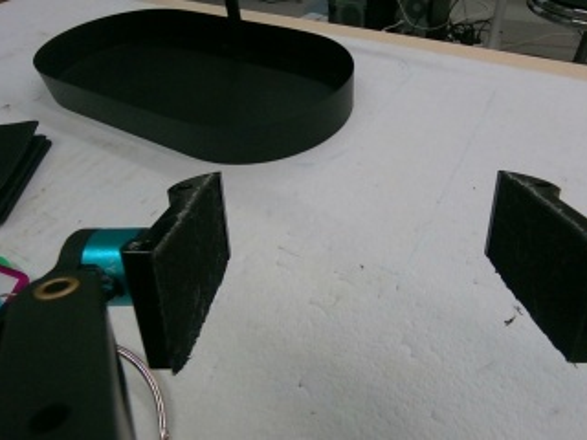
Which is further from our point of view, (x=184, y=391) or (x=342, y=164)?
(x=342, y=164)

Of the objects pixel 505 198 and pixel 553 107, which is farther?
pixel 553 107

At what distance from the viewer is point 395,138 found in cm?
27.6

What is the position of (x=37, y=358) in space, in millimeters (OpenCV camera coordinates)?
(-34, 18, 56)

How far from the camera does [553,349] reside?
15.9 cm

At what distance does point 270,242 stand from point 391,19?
165.6 cm

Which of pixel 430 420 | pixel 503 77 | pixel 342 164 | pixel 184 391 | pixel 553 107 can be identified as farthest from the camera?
pixel 503 77

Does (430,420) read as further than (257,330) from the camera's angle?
No

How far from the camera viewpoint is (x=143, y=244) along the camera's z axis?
7.4 centimetres

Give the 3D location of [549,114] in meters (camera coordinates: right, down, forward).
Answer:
(0.188, -0.078, 0.277)

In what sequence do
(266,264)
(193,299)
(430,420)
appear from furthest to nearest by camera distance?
(266,264) > (430,420) > (193,299)

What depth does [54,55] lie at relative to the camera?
38.8cm

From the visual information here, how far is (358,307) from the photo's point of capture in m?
0.185

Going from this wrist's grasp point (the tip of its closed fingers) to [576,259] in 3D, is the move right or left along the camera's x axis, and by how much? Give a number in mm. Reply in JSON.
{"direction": "right", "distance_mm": 37}

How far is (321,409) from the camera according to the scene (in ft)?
0.509

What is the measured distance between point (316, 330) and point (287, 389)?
29 mm

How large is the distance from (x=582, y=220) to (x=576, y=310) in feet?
0.059

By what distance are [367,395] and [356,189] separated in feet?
0.405

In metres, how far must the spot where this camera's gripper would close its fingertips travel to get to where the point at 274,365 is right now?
0.085

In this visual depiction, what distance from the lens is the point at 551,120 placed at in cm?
27.2

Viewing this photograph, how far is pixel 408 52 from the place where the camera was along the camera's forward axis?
14.61 inches

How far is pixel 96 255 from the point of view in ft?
0.270

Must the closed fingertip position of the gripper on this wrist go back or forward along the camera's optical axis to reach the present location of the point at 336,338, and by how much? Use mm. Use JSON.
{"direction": "forward", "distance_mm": 64}

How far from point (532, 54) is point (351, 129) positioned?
1833 millimetres

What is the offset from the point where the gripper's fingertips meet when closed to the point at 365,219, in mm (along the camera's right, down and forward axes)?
(23, -7, 113)

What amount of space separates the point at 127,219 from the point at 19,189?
0.272 ft

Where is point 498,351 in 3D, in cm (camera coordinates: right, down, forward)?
(8.7, 5.6, 16.2)
